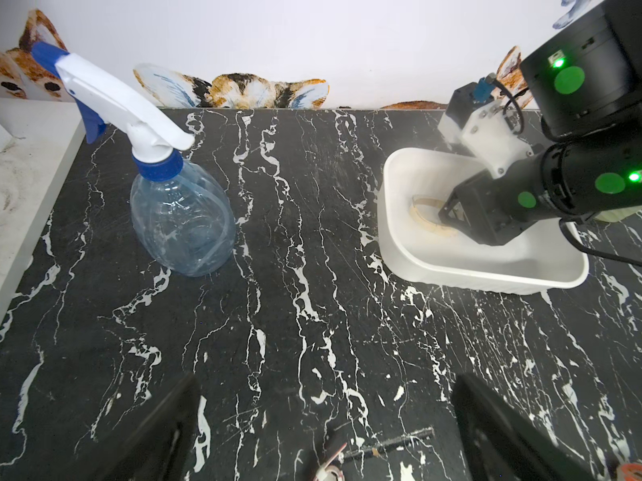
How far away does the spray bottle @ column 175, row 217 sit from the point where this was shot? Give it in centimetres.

The camera is 22.3 centimetres from the spray bottle @ column 175, row 217.

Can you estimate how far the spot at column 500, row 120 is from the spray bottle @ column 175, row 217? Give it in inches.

It's about 12.0 inches.

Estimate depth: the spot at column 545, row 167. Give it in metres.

Roughly 0.206 metres from the viewpoint.

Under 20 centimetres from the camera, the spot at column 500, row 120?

nope

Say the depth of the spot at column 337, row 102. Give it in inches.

The spot at column 337, row 102 sits about 19.0 inches away.

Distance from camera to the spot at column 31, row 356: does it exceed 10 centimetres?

yep

